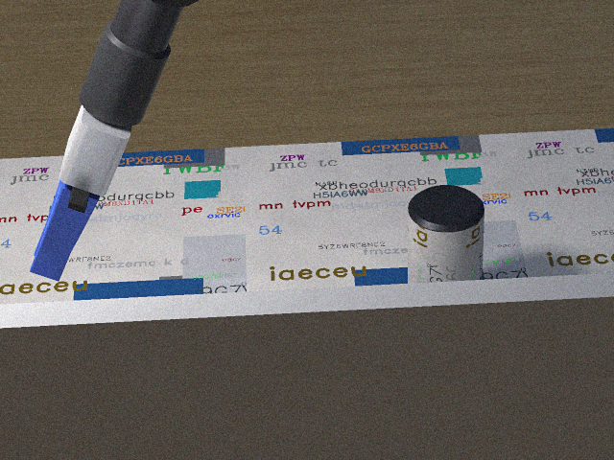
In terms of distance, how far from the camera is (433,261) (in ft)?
5.171

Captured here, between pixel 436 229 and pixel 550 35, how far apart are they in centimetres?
172.5

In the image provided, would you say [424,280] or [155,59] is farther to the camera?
[424,280]

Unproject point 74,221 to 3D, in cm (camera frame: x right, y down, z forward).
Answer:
(-16.9, -0.6, 133.0)

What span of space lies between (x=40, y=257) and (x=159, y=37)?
0.685 ft

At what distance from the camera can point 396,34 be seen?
10.623ft

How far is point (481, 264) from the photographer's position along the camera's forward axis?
1.602 m

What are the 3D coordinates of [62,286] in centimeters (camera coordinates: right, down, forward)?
(-22.7, 5.2, 170.0)

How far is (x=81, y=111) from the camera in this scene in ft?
4.326

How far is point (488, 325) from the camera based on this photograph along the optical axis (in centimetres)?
99.1

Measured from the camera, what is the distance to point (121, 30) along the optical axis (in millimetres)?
1258

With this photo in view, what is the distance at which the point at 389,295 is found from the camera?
3.244 feet

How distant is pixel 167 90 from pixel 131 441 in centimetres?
211.9

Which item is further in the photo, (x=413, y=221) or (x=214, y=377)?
(x=413, y=221)

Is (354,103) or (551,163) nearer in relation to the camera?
(551,163)

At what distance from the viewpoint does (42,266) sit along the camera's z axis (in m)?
1.368

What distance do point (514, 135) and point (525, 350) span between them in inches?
34.90
